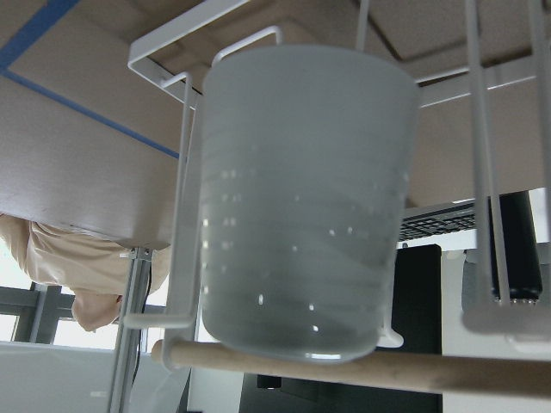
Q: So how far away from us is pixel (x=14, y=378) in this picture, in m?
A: 1.630 m
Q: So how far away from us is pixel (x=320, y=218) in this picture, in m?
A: 0.108 m
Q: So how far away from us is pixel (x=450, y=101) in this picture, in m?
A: 0.270 m
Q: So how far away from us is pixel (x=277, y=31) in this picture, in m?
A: 0.199 m
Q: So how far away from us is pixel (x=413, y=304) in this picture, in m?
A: 0.510 m
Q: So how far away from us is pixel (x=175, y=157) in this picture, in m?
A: 0.381 m
